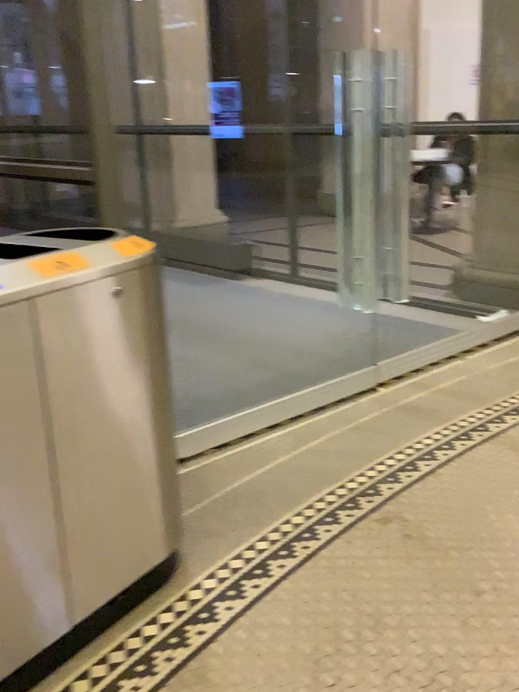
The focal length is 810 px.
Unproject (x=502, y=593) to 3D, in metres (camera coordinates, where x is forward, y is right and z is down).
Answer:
(2.25, 0.67, 0.68)

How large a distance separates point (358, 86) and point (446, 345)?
146 centimetres

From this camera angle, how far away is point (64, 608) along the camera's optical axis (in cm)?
207

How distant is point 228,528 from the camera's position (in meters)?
2.65

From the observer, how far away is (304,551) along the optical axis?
2507 mm

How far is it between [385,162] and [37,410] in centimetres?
237

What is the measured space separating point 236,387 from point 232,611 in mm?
1750

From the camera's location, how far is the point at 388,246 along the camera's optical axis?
3.88m

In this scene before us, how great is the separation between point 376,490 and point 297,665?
38.0 inches

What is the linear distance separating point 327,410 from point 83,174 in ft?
5.09

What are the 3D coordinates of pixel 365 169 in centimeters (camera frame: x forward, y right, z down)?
(372, 49, -81)

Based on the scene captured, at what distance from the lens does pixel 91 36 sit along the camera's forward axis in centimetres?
257

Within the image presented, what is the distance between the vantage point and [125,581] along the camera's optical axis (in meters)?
2.26

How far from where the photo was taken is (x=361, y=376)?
3849 mm

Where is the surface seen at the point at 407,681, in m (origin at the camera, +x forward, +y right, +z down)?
(1.93, 0.35, 0.79)

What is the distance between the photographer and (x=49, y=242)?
2.08 m

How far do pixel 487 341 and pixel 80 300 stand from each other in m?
2.96

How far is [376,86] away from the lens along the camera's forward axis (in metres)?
3.65
